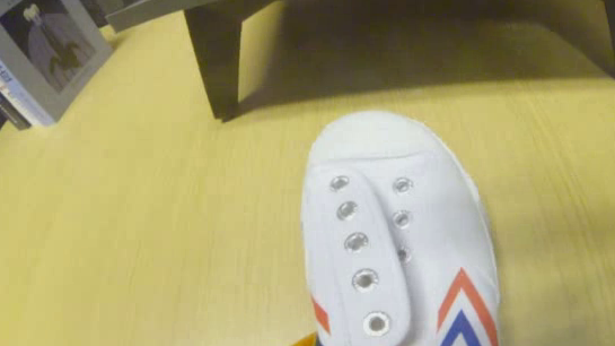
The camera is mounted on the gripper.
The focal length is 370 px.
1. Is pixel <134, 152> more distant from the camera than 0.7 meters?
No.
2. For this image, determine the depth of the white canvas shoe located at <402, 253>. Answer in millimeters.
The camera is 135 millimeters from the white canvas shoe located at <402, 253>.
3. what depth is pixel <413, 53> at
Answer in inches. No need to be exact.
10 inches, roughly.
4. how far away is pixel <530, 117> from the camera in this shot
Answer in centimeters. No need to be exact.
About 20 centimeters from the camera.
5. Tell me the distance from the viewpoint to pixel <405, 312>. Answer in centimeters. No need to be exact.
It's roughly 12 centimeters from the lens.
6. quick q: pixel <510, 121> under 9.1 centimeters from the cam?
No.
